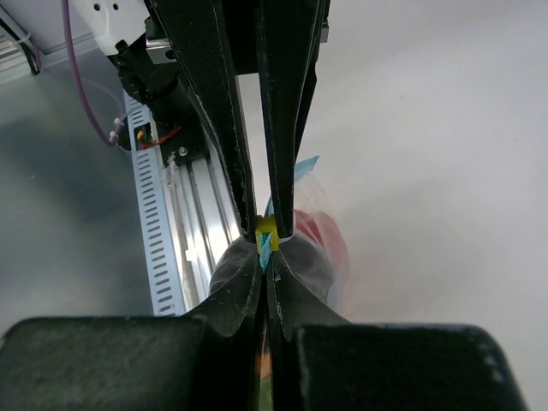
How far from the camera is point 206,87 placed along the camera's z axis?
0.101 metres

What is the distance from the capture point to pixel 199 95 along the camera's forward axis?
10.2 cm

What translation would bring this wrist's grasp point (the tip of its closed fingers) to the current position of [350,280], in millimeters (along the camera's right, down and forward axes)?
(91, 62, 232)

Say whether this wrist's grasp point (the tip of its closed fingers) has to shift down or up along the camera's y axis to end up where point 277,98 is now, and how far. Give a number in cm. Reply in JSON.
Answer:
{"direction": "up", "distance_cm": 5.5}

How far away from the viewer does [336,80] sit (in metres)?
0.514

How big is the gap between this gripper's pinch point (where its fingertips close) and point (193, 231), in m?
0.310

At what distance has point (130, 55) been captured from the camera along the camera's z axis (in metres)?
0.396

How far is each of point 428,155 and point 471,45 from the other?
8.29 inches

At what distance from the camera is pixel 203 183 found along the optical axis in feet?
1.550

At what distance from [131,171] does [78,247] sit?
13.0cm

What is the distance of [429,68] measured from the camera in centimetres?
49.2

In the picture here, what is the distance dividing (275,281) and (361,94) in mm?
453

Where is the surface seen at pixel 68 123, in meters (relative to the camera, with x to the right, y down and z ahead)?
(-0.359, -0.148, 0.579)

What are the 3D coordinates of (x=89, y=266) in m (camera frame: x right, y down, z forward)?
(-0.248, 0.078, 0.447)

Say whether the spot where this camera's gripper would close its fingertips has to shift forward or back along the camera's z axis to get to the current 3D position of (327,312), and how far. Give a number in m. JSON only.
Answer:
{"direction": "back", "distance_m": 0.069}

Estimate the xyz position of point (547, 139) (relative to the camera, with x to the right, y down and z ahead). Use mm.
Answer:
(339, -85, 411)

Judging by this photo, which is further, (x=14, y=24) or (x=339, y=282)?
(x=14, y=24)

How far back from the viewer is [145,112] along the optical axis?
1.814 feet

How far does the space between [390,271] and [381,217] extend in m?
0.067

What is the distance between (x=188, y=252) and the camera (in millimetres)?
430

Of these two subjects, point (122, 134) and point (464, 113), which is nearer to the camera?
point (464, 113)

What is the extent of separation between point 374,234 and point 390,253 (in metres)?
0.028

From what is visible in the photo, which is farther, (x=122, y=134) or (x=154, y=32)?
(x=122, y=134)

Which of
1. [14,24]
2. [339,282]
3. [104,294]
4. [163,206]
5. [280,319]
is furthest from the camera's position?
[14,24]

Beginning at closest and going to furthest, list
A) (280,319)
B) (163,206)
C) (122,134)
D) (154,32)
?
1. (280,319)
2. (154,32)
3. (163,206)
4. (122,134)

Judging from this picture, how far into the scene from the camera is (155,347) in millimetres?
32

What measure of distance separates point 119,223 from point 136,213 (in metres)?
0.028
